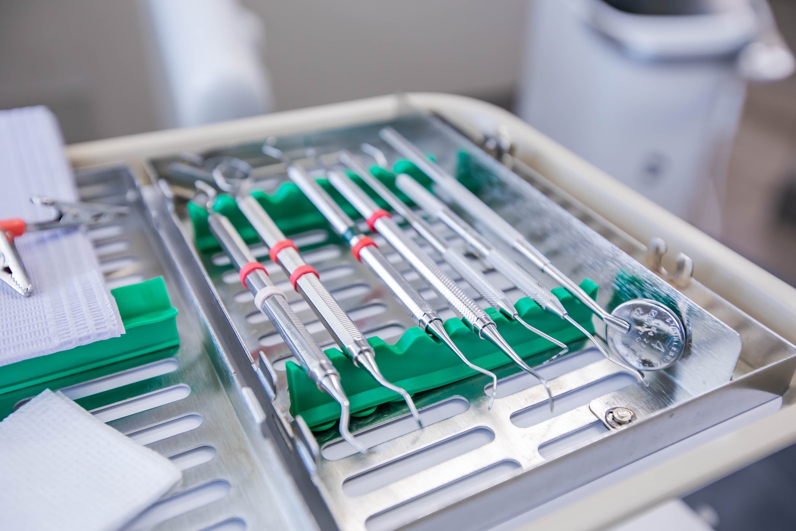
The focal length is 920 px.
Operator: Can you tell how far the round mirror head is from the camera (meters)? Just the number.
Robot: 0.292
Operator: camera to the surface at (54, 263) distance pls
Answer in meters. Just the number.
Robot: 0.317
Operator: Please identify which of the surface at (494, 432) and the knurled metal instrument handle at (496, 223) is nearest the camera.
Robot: surface at (494, 432)
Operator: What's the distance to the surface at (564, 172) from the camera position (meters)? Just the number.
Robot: 0.384
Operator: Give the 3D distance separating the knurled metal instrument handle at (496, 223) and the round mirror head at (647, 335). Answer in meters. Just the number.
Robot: 0.073
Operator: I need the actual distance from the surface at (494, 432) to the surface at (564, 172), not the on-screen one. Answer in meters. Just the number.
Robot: 0.145
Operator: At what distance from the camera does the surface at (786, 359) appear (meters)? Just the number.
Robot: 0.274
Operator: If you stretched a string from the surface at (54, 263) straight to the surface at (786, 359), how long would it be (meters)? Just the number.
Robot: 0.239
